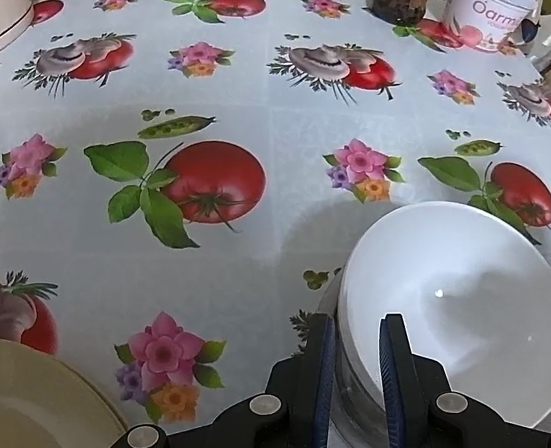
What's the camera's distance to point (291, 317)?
About 8.3 in

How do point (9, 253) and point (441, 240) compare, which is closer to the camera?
Point (441, 240)

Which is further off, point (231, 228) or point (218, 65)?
Point (218, 65)

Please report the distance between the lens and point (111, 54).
About 12.6 in

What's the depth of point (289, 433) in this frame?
About 2.9 in

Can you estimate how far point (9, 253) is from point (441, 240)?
About 9.7 in

